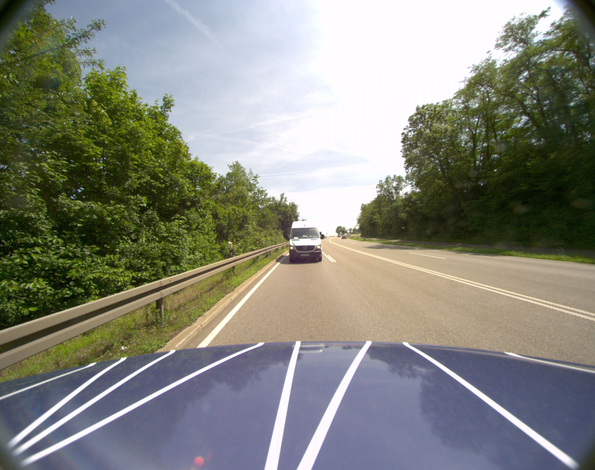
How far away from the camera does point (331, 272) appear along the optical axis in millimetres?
9483

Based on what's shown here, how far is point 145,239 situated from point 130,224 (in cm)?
61

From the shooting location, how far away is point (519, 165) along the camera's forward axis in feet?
61.8

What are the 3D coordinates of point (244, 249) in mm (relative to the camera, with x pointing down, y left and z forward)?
(907, 3967, 15194)

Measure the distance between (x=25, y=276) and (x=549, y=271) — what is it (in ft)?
51.2

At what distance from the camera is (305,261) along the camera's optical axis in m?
13.7

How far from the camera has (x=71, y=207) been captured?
4.86 m

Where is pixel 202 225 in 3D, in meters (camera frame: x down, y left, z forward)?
(-0.62, 5.00, 10.90)

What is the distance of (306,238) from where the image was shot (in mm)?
13231

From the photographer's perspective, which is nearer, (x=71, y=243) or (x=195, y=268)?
(x=71, y=243)

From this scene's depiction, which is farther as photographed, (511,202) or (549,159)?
(511,202)

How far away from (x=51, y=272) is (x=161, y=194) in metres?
5.18

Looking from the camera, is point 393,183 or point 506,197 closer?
point 506,197

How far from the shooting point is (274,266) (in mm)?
11802

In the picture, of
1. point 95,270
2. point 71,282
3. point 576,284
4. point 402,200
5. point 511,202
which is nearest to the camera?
point 71,282

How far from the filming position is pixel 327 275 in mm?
8656

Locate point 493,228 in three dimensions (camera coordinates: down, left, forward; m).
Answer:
(-1.00, -21.39, 22.98)

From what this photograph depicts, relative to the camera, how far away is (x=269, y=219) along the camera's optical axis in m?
25.8

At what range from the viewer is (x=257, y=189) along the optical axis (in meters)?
22.2

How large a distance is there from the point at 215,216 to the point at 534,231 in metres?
26.0

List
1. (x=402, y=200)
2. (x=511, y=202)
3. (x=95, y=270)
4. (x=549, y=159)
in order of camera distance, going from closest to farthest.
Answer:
(x=95, y=270)
(x=549, y=159)
(x=511, y=202)
(x=402, y=200)

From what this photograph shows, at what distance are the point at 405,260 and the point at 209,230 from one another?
11.7 meters

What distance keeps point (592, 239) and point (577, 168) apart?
17.0ft
